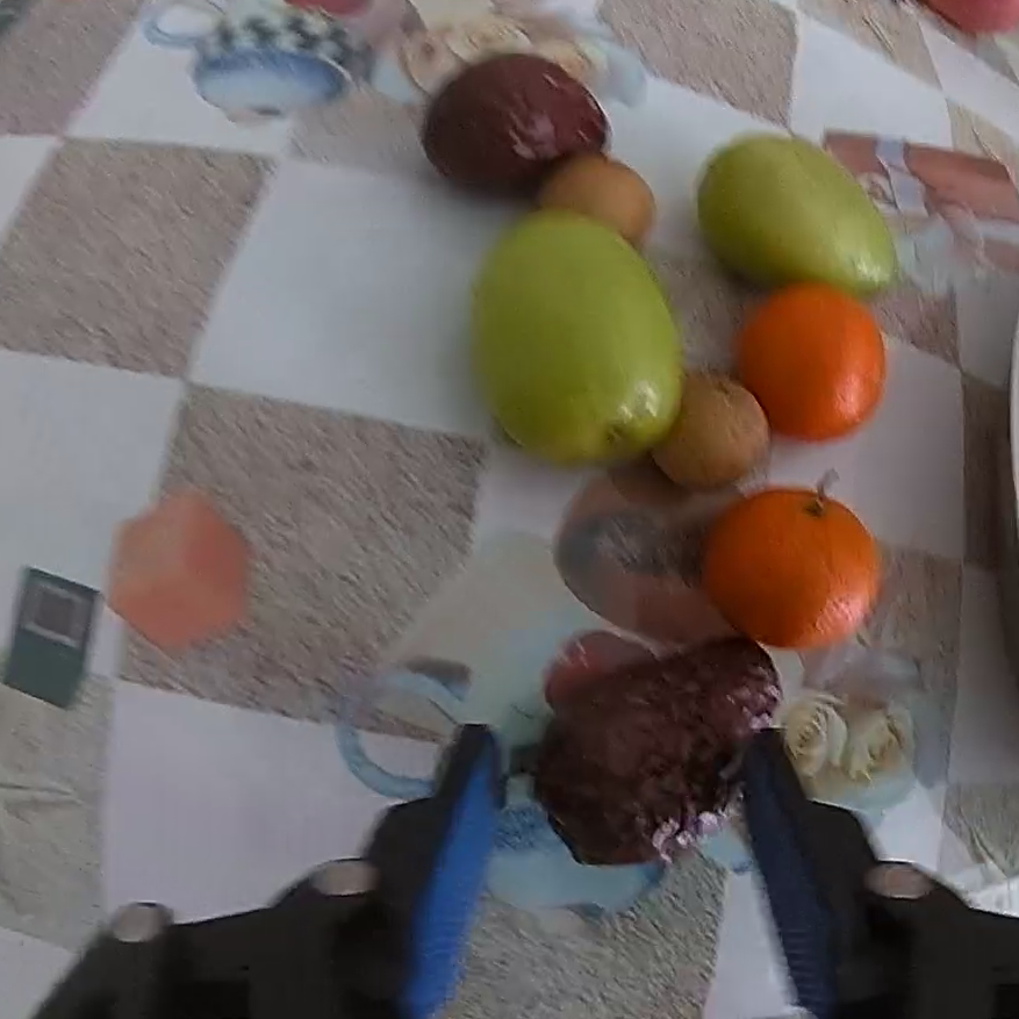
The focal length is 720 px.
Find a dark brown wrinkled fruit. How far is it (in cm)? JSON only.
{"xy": [644, 752], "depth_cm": 11.6}
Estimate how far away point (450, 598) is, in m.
0.138
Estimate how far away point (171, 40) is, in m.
0.129
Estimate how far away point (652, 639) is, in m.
0.151
